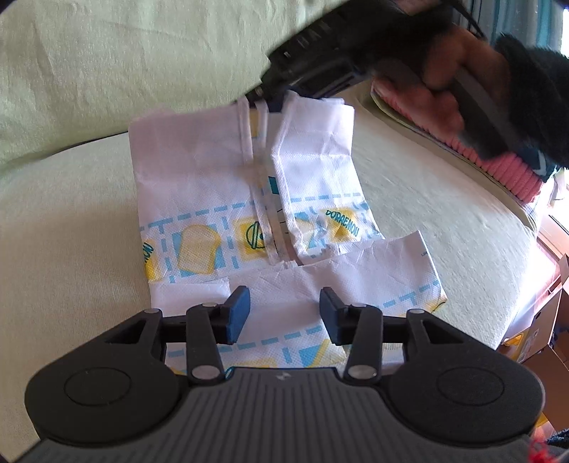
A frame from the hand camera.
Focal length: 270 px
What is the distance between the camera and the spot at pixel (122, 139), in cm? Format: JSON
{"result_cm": 33.4}
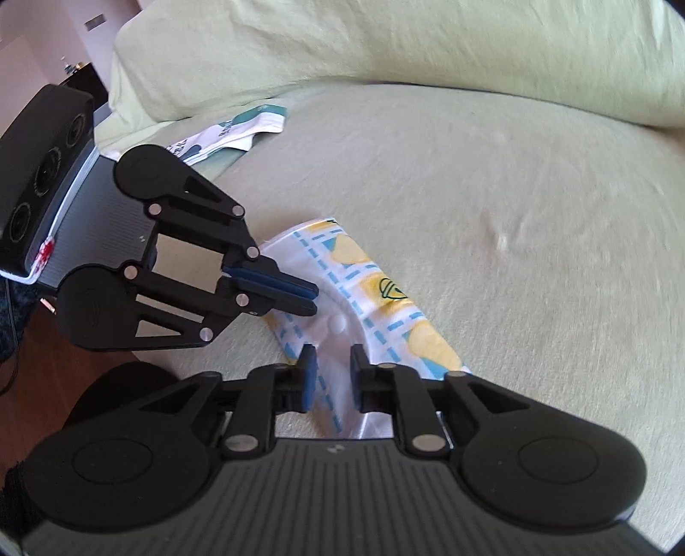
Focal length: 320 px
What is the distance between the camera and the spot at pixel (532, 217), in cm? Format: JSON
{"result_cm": 24.0}
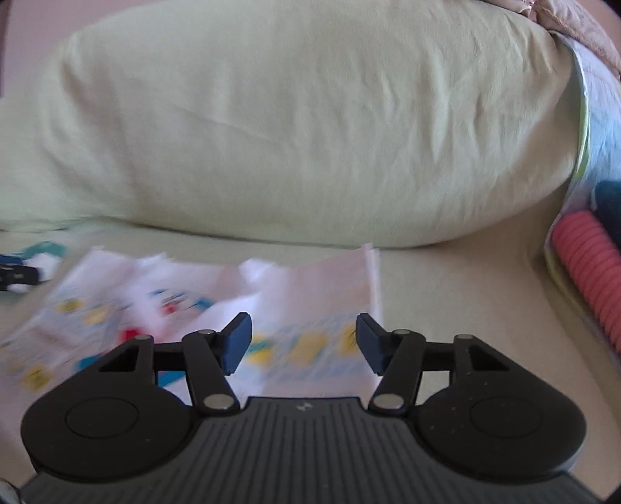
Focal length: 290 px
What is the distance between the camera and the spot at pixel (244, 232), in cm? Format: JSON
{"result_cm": 46.0}
